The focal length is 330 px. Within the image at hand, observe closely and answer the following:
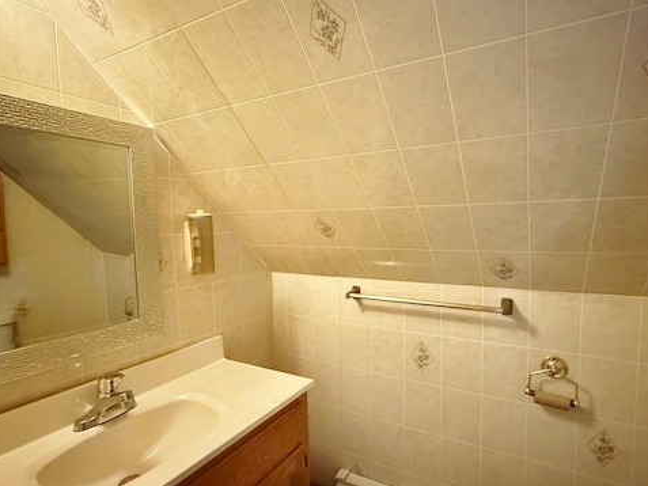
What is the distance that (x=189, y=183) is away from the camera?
138 cm

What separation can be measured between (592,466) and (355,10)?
1611mm

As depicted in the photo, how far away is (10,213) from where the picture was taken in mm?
965

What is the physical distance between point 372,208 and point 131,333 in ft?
2.97

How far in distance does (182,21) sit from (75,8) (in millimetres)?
326

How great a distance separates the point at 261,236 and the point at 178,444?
826 millimetres

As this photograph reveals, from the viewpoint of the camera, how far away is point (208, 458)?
0.84 meters

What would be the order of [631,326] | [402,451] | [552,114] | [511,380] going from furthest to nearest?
[402,451]
[511,380]
[631,326]
[552,114]

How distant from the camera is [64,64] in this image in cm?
106

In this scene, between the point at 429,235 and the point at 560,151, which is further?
the point at 429,235

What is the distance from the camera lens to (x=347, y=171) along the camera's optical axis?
107cm

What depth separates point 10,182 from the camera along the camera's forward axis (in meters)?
0.97

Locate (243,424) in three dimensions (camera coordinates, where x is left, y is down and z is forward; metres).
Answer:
(0.21, 0.51, 0.95)

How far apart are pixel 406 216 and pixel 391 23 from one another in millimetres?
575

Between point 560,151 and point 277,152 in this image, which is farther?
point 277,152

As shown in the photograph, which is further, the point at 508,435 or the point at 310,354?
the point at 310,354

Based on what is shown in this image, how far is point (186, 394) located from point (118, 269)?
1.55 ft

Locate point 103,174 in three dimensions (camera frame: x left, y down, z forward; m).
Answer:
(0.68, -0.21, 1.15)

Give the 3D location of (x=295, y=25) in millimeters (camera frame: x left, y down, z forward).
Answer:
(56, -498, 784)

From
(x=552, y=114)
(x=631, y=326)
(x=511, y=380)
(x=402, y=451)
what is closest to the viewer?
(x=552, y=114)

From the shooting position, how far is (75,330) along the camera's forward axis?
1.07 metres

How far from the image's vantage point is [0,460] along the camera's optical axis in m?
0.91

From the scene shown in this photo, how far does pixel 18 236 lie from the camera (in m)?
0.98
